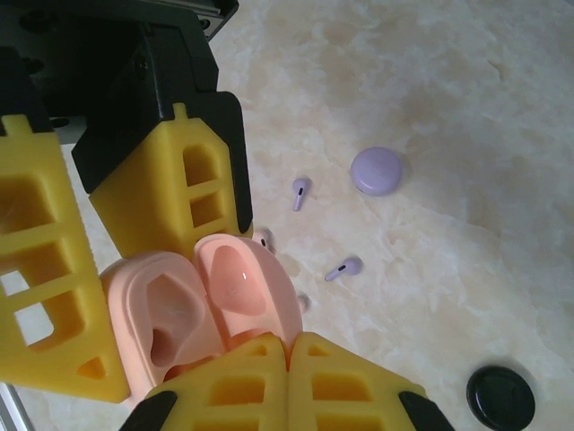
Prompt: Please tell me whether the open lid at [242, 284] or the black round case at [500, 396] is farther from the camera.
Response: the black round case

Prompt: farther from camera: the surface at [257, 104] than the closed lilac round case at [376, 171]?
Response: yes

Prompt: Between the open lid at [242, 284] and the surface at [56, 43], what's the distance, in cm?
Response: about 6.9 cm

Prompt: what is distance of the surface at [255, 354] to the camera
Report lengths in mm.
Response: about 80 mm

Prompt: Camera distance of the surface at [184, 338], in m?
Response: about 0.083 m

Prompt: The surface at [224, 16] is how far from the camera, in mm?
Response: about 106 mm

